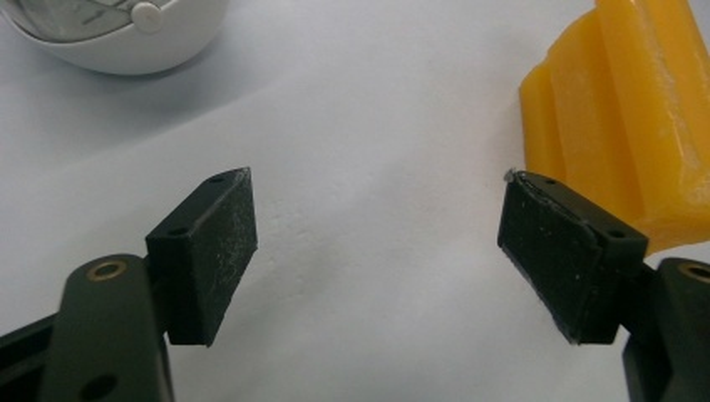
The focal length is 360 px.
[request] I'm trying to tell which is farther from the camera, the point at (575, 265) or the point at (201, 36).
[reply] I'd go with the point at (201, 36).
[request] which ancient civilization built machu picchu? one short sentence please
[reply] machu picchu was built by the inca.
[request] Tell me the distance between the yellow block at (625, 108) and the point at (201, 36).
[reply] Somewhere around 16.4 cm.
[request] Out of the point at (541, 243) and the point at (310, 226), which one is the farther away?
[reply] It would be the point at (310, 226).
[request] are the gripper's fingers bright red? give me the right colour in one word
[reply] black
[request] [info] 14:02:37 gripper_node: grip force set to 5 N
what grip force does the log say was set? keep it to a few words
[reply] 5 N
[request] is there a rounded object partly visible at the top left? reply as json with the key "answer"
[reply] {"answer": "yes"}
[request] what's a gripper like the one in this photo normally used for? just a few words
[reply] grabbing and holding objects
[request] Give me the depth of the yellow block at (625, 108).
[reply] Estimated at 12.5 cm.
